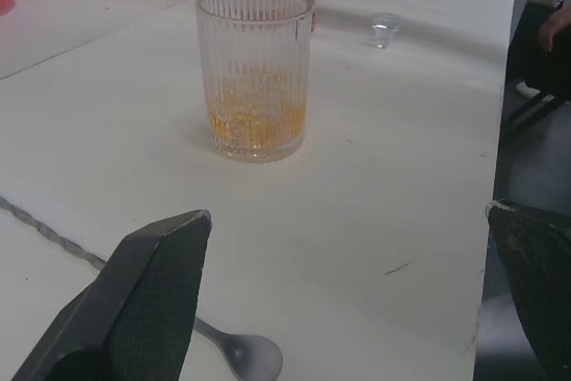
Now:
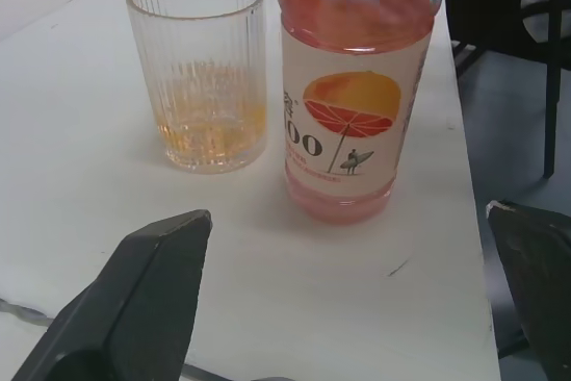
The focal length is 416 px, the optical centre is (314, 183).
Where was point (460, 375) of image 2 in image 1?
[431, 373]
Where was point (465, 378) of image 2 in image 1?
[435, 376]
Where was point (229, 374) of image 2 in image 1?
[220, 326]
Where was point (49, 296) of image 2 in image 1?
[92, 236]
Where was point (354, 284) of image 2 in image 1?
[350, 275]
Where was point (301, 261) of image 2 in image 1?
[307, 248]
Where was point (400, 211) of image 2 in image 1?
[412, 221]
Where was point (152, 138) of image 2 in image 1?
[205, 127]
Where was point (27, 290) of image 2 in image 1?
[77, 229]
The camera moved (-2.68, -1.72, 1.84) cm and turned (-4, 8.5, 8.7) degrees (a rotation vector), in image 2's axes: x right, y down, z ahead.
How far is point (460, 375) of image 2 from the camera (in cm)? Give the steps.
Match in image 1: (431, 373)
Lens distortion: small
With the camera's turn undone = (431, 373) rotated by (4, -8.5, -8.7) degrees = (388, 319)
Shift in x = 388 − 460 = -72 px
Pixels from centre = 388 − 314 = 74 px
Depth = (focal length × move right − pixels from centre × move ahead) / shift = (416 × (-2.68) − 74 × 1.84) / (-72) = (-1114.88 − 136.16) / (-72) = -1251.04 / (-72) = 17.4 cm
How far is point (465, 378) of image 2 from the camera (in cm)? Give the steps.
Match in image 1: (435, 376)
Lens distortion: small
With the camera's turn undone = (435, 376) rotated by (4, -8.5, -8.7) degrees = (392, 321)
Shift in x = 392 − 465 = -73 px
Pixels from centre = 392 − 314 = 78 px
Depth = (focal length × move right − pixels from centre × move ahead) / shift = (416 × (-2.68) − 78 × 1.84) / (-73) = (-1114.88 − 143.52) / (-73) = -1258.4 / (-73) = 17.2 cm
